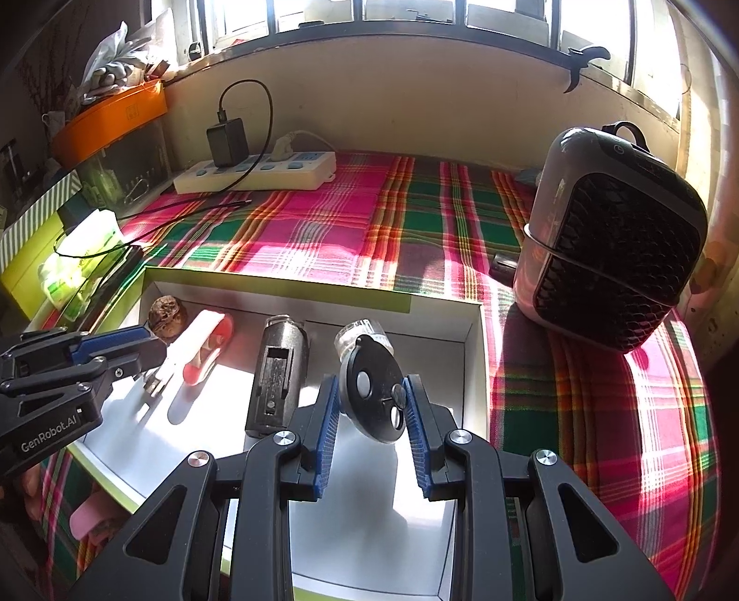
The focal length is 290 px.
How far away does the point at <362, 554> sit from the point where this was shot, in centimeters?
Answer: Close to 9.0 centimeters.
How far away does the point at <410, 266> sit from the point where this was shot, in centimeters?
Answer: Close to 21.8 centimeters.
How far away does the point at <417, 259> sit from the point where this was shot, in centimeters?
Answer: Close to 22.2 centimeters.
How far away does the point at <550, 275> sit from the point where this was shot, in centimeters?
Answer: Close to 14.1 centimeters.
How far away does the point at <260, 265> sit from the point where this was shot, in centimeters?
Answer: Close to 22.2 centimeters.
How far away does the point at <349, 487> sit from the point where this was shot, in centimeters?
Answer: Close to 11.3 centimeters.
